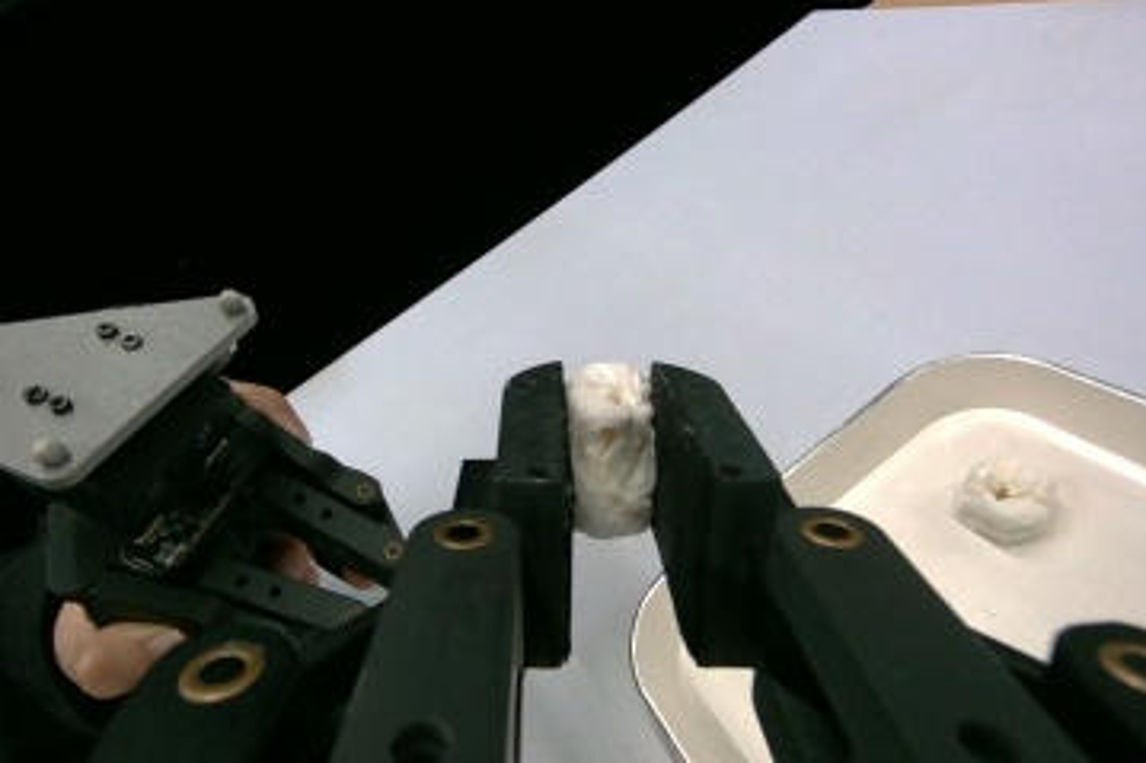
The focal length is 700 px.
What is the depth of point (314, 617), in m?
0.184
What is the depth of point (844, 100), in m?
0.405
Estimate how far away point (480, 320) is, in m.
0.437
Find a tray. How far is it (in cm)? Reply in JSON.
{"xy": [1125, 557], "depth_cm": 16.8}
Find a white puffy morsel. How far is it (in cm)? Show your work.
Position in the image: (608, 387)
Endpoints: (607, 364), (618, 533)
Apparent span = √((618 − 607)² + (533 − 364)²) = 169 px
Physical span ≈ 2.5 cm
Distance from the camera = focal length × physical span / apparent span = 700 × 2.5 / 169 = 10.4 cm
